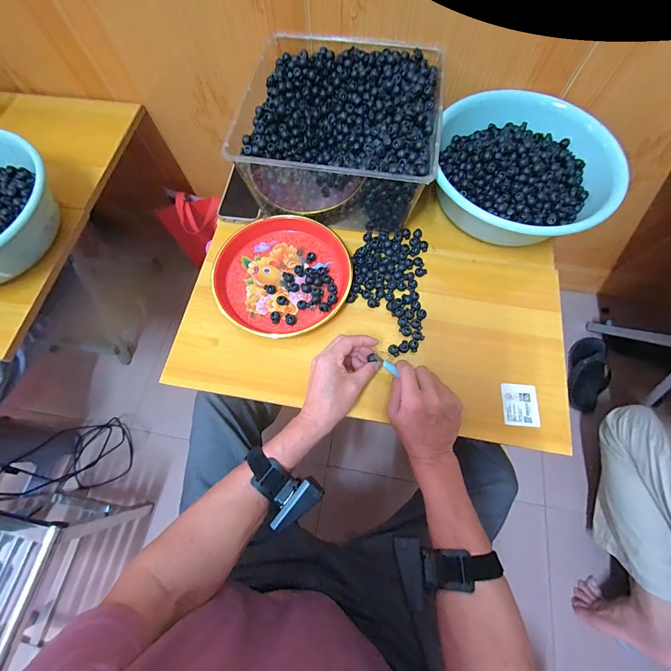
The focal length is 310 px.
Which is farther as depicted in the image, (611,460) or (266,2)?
(611,460)

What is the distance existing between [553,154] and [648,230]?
0.521 meters

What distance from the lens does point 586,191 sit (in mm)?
484

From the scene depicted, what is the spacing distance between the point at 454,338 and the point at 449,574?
0.970ft

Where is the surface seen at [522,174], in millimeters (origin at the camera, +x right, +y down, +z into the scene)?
(287, -247, 476)

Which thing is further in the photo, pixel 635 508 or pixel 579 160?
pixel 635 508

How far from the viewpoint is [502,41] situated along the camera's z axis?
46.1 cm

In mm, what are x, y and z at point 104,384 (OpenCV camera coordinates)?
(-666, 142, 895)

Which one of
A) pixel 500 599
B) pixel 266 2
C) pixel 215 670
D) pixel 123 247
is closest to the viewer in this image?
pixel 215 670

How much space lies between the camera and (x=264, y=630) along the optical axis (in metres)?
0.304

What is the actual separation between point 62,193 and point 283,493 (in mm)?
745

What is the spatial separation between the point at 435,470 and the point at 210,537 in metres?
0.263

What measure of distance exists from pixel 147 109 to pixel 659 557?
4.493ft

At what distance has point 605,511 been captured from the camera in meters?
0.719

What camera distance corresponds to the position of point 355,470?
84.8 cm

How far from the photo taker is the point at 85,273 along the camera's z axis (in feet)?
2.693

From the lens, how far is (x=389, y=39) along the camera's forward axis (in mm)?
478

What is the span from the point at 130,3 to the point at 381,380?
70.8cm

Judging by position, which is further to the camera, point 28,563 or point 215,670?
point 28,563

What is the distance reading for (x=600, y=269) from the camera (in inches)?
33.11

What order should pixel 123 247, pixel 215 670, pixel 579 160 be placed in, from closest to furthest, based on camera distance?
1. pixel 215 670
2. pixel 579 160
3. pixel 123 247

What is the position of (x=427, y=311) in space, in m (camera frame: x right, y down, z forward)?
(0.146, -0.038, 0.489)

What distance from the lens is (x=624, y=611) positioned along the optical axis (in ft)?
2.109
